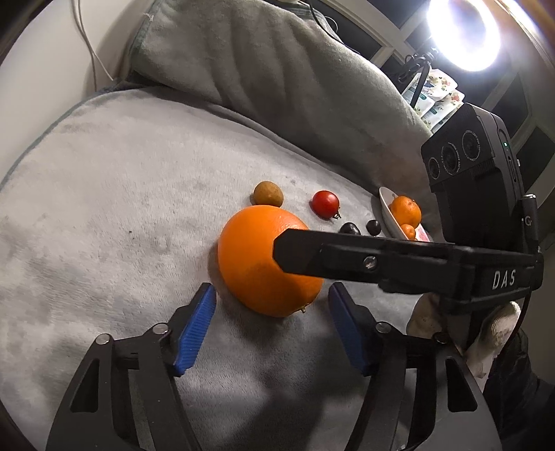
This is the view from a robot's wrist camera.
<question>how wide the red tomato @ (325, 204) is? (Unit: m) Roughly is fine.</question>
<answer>0.04 meters.</answer>
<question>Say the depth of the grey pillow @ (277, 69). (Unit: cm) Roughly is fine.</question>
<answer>23 centimeters.</answer>
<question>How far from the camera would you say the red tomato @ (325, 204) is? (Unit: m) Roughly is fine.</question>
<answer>0.24 meters.</answer>
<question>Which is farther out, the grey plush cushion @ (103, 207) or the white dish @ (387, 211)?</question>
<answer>The white dish.</answer>
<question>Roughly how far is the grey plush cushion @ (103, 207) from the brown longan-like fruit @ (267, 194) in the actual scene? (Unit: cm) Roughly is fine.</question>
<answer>14 centimeters.</answer>
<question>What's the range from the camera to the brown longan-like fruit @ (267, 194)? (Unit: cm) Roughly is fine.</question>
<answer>19 centimeters.</answer>
